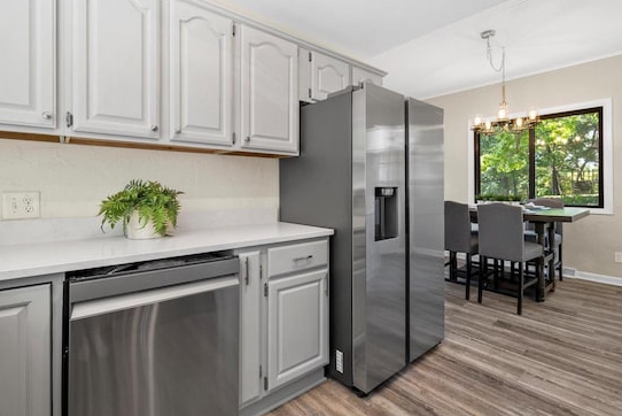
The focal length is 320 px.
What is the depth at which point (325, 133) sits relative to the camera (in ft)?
6.45

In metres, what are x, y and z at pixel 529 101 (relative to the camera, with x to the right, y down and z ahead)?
(2.98, -1.45, 4.14)

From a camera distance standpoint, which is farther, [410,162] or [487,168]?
[487,168]

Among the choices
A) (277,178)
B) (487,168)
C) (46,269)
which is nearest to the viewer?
(46,269)

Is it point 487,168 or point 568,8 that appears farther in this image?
point 487,168

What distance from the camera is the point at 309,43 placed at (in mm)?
2215

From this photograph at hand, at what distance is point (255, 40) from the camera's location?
1938mm

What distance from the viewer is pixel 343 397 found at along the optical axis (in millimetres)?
1842

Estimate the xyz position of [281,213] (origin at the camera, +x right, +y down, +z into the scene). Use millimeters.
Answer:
(-217, 35, 2440)

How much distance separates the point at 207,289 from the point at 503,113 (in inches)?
136

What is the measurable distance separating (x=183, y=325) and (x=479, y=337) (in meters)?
2.22

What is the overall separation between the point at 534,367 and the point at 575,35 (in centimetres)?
318

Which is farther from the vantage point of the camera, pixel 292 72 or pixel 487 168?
pixel 487 168

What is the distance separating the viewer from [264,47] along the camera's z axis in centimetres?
198

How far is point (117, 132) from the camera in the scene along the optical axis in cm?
155

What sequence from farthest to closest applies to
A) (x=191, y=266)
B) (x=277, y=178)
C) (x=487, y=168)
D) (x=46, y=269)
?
1. (x=487, y=168)
2. (x=277, y=178)
3. (x=191, y=266)
4. (x=46, y=269)

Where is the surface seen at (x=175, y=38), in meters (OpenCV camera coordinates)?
(-0.71, -0.90, 1.68)

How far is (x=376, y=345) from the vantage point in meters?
1.87

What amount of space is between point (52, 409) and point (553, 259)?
14.1ft

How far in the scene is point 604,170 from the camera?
3.63 metres

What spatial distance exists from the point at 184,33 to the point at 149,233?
1076 mm

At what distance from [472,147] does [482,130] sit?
111cm

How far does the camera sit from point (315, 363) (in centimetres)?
188
